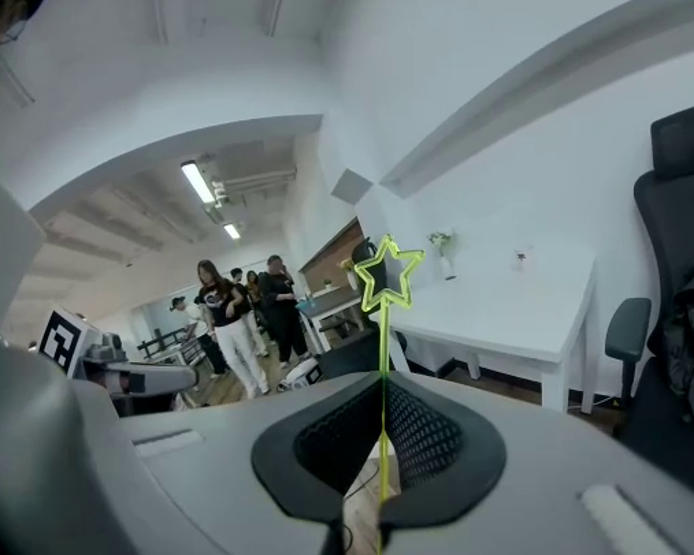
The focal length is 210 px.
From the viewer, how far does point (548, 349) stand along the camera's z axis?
0.828ft

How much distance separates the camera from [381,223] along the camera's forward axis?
132.3cm

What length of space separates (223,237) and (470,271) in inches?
229.82

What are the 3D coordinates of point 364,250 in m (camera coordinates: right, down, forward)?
(0.112, -0.172, 1.312)

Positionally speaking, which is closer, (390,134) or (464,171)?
(464,171)

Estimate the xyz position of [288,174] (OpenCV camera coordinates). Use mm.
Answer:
(-1002, -1670, 3170)

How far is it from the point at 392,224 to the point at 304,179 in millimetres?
2163

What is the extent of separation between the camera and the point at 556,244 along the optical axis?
0.54 metres

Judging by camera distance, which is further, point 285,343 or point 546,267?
point 285,343

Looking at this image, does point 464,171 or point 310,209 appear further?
point 310,209

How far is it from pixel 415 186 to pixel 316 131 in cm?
91.9

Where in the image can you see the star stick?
(385, 365)

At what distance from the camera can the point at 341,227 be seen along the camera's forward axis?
2173mm

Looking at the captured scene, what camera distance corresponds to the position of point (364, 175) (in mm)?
1234

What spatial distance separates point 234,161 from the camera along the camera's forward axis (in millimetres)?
2693

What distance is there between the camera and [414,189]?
118.2cm

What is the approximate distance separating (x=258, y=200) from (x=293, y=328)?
2.97m

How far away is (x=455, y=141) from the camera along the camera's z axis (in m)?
0.80
